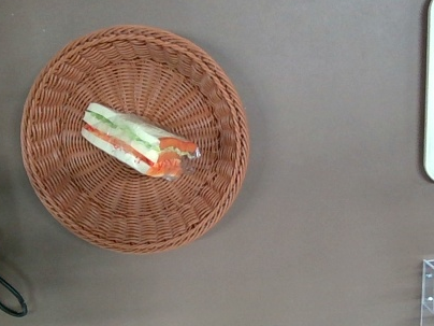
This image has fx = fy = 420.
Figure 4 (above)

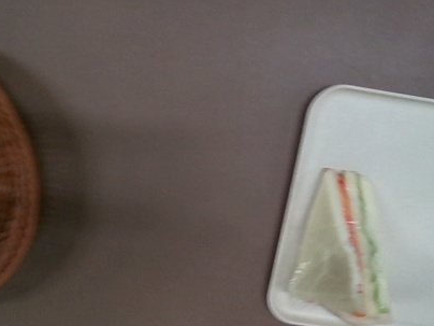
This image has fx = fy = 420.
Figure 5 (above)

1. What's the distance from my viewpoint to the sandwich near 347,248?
about 44.7 centimetres
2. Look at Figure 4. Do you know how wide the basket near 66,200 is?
about 29.6 centimetres
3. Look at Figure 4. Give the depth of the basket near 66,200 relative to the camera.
about 57.3 centimetres
